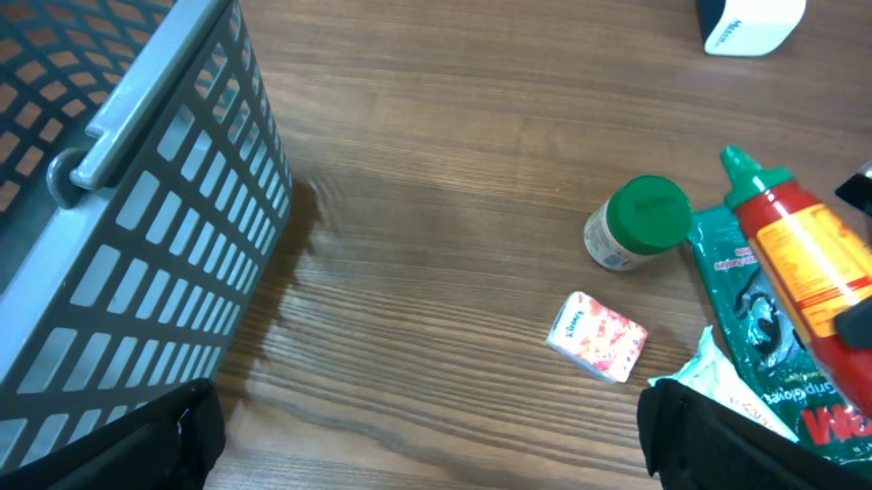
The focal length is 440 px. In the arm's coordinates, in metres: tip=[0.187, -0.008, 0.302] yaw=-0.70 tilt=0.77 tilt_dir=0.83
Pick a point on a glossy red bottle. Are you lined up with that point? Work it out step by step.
Glossy red bottle: at (812, 252)
Going straight down, the gripper lands at: (421, 393)
Error right in the image: about 0.224 m
Error up in the image: about 0.079 m
Image right, in the arm's axes = (cos(yaw), sin(yaw)) = (cos(-0.70), sin(-0.70)) = (0.765, -0.644)
Image up, in the arm's axes = (-sin(yaw), cos(yaw)) = (0.644, 0.765)
Move = error right * image right + error up * image up = 0.224 * (0.765, -0.644) + 0.079 * (0.644, 0.765) = (0.222, -0.084) m
New position = tip + move = (0.187, -0.008) + (0.222, -0.084) = (0.409, -0.092) m
Distance to move = sqrt(0.222^2 + (-0.084)^2) = 0.237 m
Lined up (within 0.02 m)? 0.237 >= 0.02, so no
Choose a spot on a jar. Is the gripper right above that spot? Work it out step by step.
Jar: at (636, 226)
Going straight down, the gripper lands at: (421, 393)
Error right in the image: about 0.178 m
Error up in the image: about 0.134 m
Image right, in the arm's axes = (cos(yaw), sin(yaw)) = (cos(-0.70), sin(-0.70)) = (0.765, -0.644)
Image up, in the arm's axes = (-sin(yaw), cos(yaw)) = (0.644, 0.765)
Move = error right * image right + error up * image up = 0.178 * (0.765, -0.644) + 0.134 * (0.644, 0.765) = (0.222, -0.012) m
New position = tip + move = (0.187, -0.008) + (0.222, -0.012) = (0.409, -0.020) m
Distance to move = sqrt(0.222^2 + (-0.012)^2) = 0.222 m
Lined up (within 0.02 m)? 0.222 >= 0.02, so no
